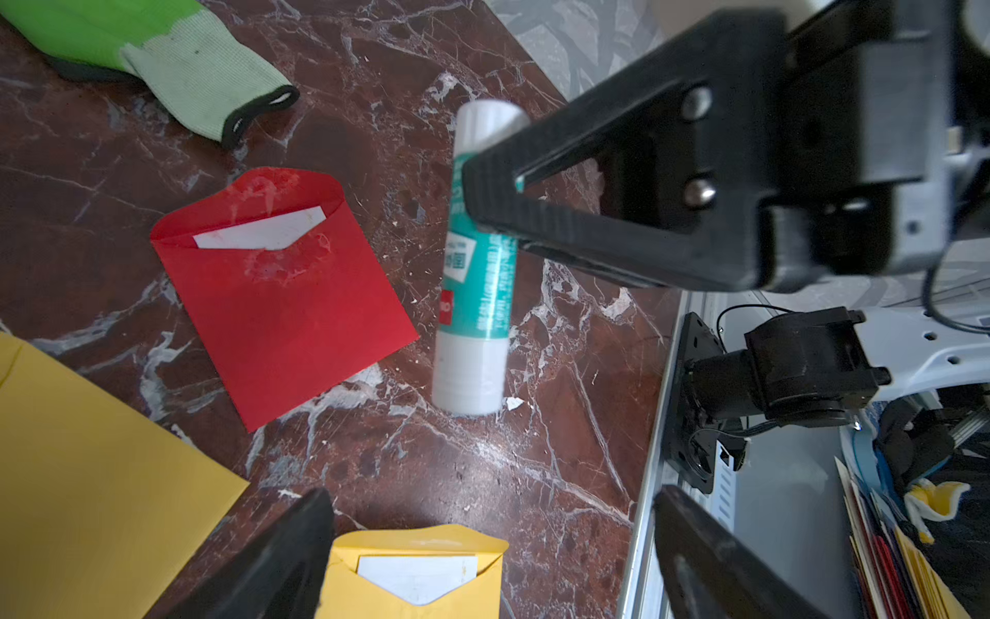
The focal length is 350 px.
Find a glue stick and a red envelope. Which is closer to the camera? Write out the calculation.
Glue stick: at (479, 256), depth ≈ 10.3 cm
Red envelope: at (297, 314), depth ≈ 21.1 cm
Compare the depths: 10.3 < 21.1
Closer: glue stick
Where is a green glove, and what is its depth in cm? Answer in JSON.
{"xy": [166, 42], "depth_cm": 21.9}
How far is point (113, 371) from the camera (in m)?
0.164
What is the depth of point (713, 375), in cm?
36.9
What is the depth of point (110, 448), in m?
0.154
